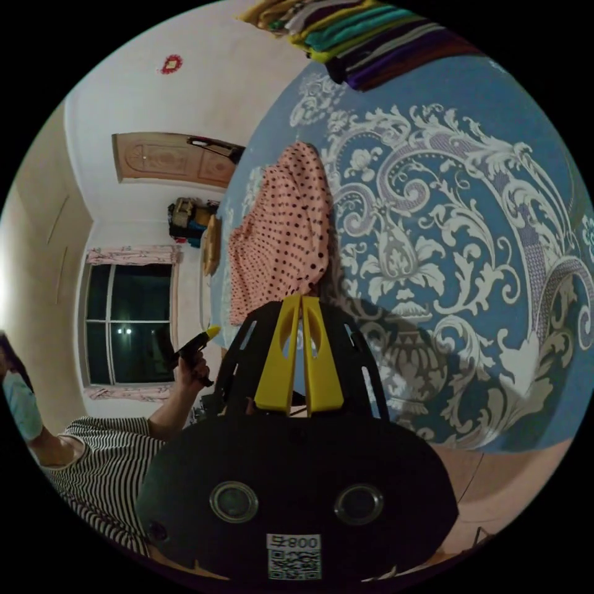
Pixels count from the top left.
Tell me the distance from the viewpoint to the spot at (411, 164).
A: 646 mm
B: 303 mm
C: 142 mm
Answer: C: 142 mm
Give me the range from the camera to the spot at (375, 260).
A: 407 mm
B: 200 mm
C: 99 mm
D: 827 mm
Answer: B: 200 mm
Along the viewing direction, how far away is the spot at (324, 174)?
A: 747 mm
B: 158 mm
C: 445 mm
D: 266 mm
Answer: D: 266 mm
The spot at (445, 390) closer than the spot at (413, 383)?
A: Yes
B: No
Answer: A: Yes
